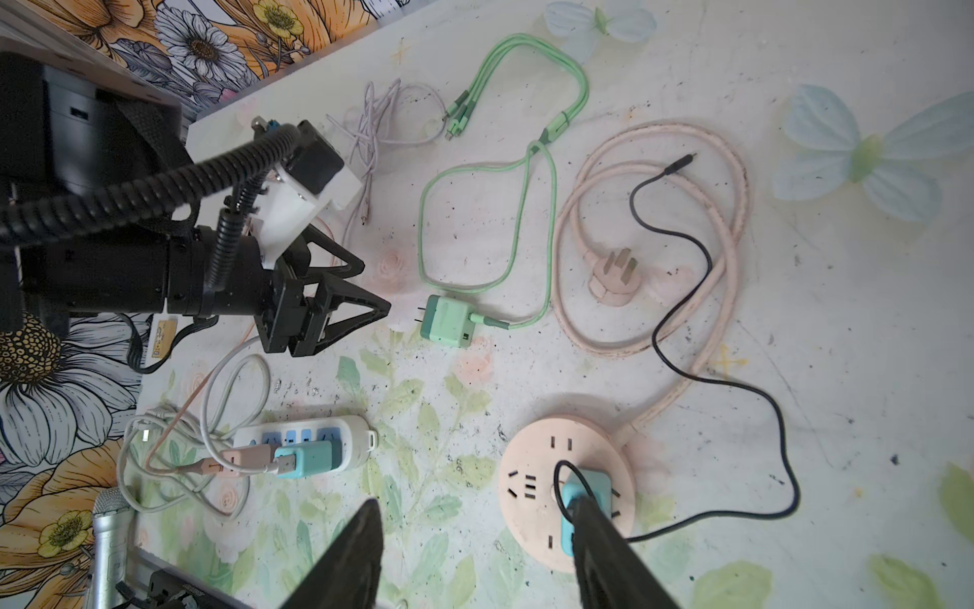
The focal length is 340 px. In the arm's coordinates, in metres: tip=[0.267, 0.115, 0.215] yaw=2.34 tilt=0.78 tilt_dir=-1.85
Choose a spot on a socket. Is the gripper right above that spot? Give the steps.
Socket: at (556, 438)
Where the gripper would land: (580, 438)
Gap right in the picture ≈ -0.018 m
Gap up in the picture ≈ -0.001 m
Picture right, in the arm's axes = (cos(yaw), sin(yaw)) = (cos(2.34), sin(2.34)) = (-0.696, 0.718)
Picture up, in the arm's axes = (-sin(yaw), cos(yaw)) = (-0.718, -0.696)
Move = gap right × picture right + gap up × picture up = -0.018 × (-0.696, 0.718) + (-0.001) × (-0.718, -0.696) = (0.013, -0.012) m
Goal = tip + move = (0.267, 0.115) + (0.013, -0.012) = (0.280, 0.103) m
Distance to move = √(0.013² + (-0.012)²) = 0.018 m
Lined up (within 0.02 m)? 0.018 < 0.02, so yes
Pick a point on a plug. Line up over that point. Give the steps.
Plug: at (614, 284)
Where the gripper would land: (580, 438)
Gap right in the picture ≈ 0.032 m
Gap up in the picture ≈ 0.106 m
Picture right, in the arm's axes = (cos(yaw), sin(yaw)) = (cos(2.34), sin(2.34)) = (-0.696, 0.718)
Picture up, in the arm's axes = (-sin(yaw), cos(yaw)) = (-0.718, -0.696)
Move = gap right × picture right + gap up × picture up = 0.032 × (-0.696, 0.718) + 0.106 × (-0.718, -0.696) = (-0.098, -0.051) m
Goal = tip + move = (0.267, 0.115) + (-0.098, -0.051) = (0.169, 0.064) m
Distance to move = √((-0.098)² + (-0.051)²) = 0.110 m
Lined up before moving (within 0.02 m)? 0.110 ≥ 0.02, so no
